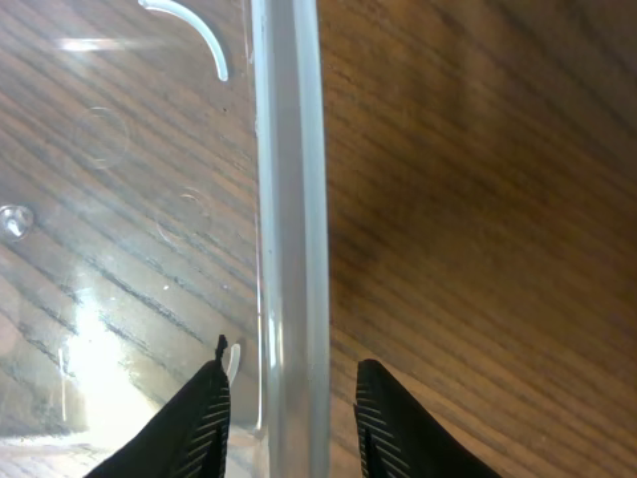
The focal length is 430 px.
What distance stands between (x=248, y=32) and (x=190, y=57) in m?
0.021

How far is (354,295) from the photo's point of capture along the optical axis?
15.2cm

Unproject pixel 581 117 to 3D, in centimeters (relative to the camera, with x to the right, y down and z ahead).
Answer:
(8.9, -4.1, 15.1)

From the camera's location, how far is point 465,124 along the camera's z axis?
149 millimetres

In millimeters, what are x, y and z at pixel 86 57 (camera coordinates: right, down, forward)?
(-79, -62, 140)

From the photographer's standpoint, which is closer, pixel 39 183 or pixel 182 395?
pixel 182 395

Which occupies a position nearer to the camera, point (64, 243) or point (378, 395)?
point (378, 395)

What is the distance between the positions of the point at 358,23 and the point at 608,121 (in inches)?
3.60

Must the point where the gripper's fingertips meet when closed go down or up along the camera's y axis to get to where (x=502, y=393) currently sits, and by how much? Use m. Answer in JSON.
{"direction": "down", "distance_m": 0.021}

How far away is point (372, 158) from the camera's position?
14.9 centimetres

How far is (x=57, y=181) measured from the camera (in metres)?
0.143

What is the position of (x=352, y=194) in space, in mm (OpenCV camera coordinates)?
(11, -15, 149)

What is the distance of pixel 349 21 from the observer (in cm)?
14.5

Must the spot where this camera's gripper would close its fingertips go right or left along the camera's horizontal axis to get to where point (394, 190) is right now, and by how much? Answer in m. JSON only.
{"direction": "right", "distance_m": 0.032}

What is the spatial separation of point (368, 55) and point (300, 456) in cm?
14.3

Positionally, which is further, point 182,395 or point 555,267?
point 555,267

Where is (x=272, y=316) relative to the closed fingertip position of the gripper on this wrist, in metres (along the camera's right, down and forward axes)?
(-0.010, -0.007, 0.057)

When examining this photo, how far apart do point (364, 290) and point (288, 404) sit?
4.9cm

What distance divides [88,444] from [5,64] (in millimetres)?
138

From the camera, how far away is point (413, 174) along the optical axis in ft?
0.492

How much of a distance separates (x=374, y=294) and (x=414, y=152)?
2.00 inches

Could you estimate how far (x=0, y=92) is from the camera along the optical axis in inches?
5.51

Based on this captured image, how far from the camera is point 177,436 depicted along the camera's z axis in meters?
0.061

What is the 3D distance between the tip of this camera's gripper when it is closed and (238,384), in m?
0.065

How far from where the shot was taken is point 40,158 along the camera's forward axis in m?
0.142
